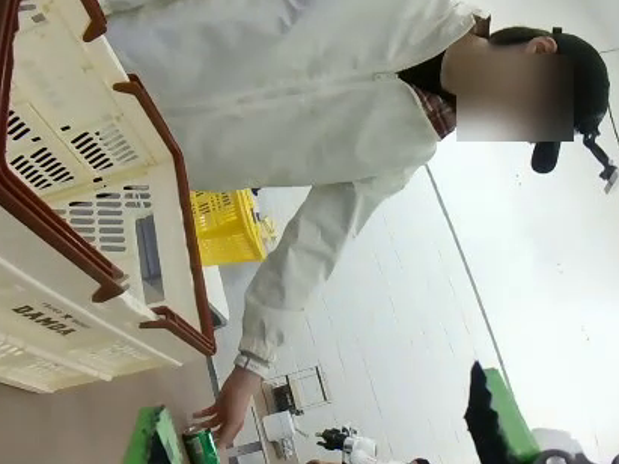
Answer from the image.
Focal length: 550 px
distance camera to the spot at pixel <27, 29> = 0.40 m
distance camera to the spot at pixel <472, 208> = 4.65 m
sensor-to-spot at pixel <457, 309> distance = 4.41 m
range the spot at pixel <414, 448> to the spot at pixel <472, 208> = 2.10 m
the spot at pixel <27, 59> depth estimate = 0.43 m
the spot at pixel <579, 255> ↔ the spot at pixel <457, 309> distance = 1.21 m
